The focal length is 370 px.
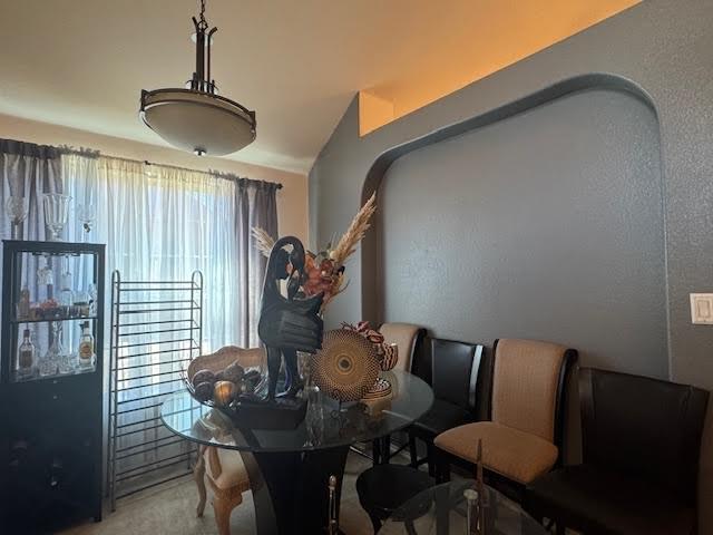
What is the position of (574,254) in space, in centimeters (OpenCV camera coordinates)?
(121, -7, 204)

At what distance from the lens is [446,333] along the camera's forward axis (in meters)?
2.68

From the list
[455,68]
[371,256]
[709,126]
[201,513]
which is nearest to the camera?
[709,126]

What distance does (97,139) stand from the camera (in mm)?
2693

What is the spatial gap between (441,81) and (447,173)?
2.39ft

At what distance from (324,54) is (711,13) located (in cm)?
195

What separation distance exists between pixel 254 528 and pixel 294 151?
2894 mm

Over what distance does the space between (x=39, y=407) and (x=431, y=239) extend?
8.73ft

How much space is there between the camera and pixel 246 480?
184 centimetres

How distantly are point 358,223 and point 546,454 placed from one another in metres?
1.41

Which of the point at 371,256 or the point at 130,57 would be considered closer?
the point at 130,57

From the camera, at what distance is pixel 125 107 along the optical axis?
249 cm

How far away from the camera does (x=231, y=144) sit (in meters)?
1.49

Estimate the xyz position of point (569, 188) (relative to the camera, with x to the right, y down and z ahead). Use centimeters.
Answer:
(119, -44, 206)

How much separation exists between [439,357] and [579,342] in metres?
0.85

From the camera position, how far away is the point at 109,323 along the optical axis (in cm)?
263

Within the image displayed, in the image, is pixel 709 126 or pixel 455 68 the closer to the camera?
pixel 709 126

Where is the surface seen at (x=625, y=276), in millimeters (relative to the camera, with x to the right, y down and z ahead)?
(1354, 48, 1852)

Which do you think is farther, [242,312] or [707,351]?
[242,312]

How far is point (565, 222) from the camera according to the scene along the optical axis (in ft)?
6.81

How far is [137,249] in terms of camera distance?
109 inches

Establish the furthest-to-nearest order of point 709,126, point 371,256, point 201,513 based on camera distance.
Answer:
1. point 371,256
2. point 201,513
3. point 709,126

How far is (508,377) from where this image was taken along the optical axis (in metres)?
2.10
